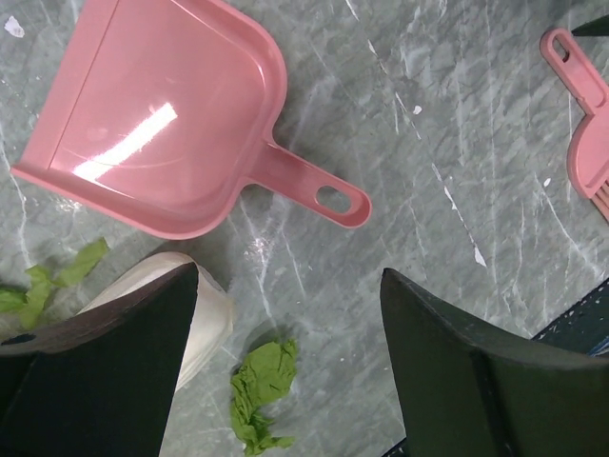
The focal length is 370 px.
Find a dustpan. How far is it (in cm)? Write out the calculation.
Pixel: (163, 114)
Endpoints: (62, 63), (366, 196)
Apparent size = sqrt((366 - 62)^2 + (196 - 63)^2) = 332 px
Physical size: about 19.8 cm
Distance = focal length * physical size / apparent size = 370 * 19.8 / 332 = 22.1 cm
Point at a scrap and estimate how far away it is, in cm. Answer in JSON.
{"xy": [262, 388], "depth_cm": 28.6}
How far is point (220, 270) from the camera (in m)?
0.271
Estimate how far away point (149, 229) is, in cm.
22.6
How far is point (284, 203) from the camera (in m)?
0.270
